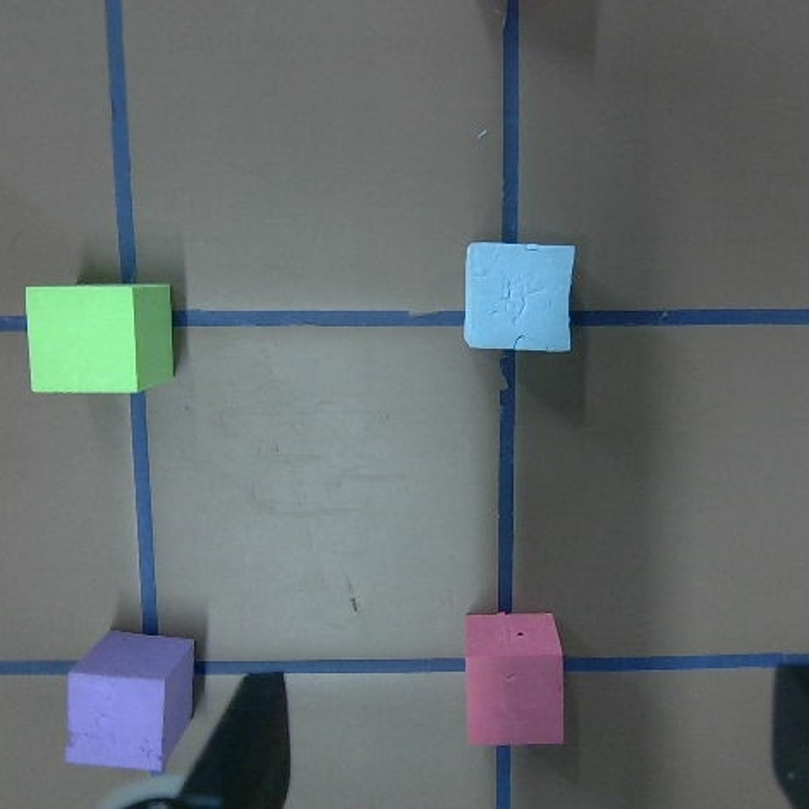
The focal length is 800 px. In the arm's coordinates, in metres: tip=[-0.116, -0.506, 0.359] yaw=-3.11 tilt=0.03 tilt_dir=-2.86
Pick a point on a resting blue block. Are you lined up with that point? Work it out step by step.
Resting blue block: at (517, 284)
Where the gripper would land: (472, 428)
Gap right in the image ≈ 0.026 m
Gap up in the image ≈ 0.091 m
Image right, in the arm's axes = (cos(yaw), sin(yaw)) = (cos(-3.11), sin(-3.11)) = (-1.000, -0.032)
Image up, in the arm's axes = (-sin(yaw), cos(yaw)) = (0.032, -1.000)
Move = gap right × image right + gap up × image up = 0.026 × (-1.000, -0.032) + 0.091 × (0.032, -1.000) = (-0.023, -0.092) m
New position = tip + move = (-0.116, -0.506) + (-0.023, -0.092) = (-0.139, -0.598) m
Distance to move = √((-0.023)² + (-0.092)²) = 0.095 m
Lined up (within 0.02 m)? 0.095 ≥ 0.02, so no
